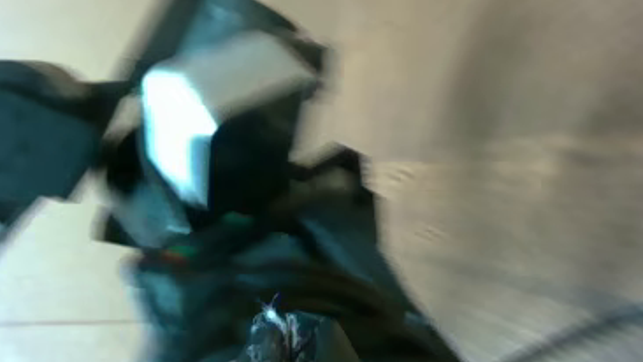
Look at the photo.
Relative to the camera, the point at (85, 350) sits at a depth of 887 millimetres.
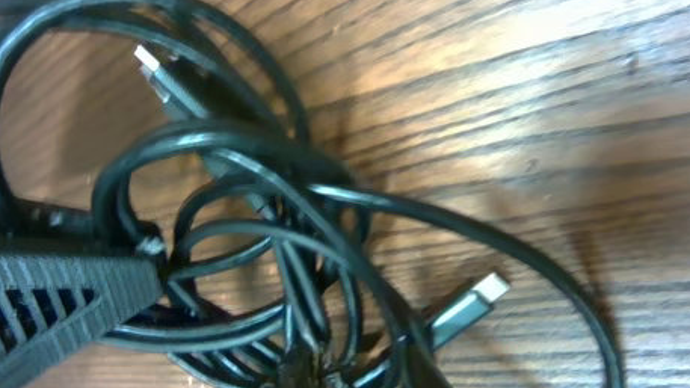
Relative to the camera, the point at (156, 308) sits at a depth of 144 millimetres.
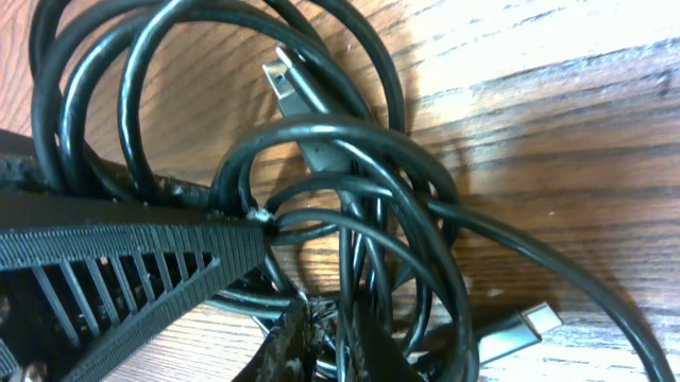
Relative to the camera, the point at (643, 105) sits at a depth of 76 millimetres.
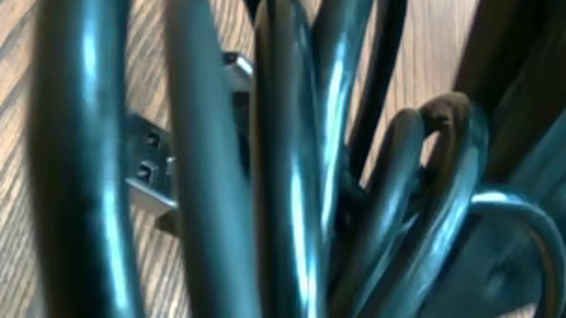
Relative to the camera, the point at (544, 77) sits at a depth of 112 millimetres.
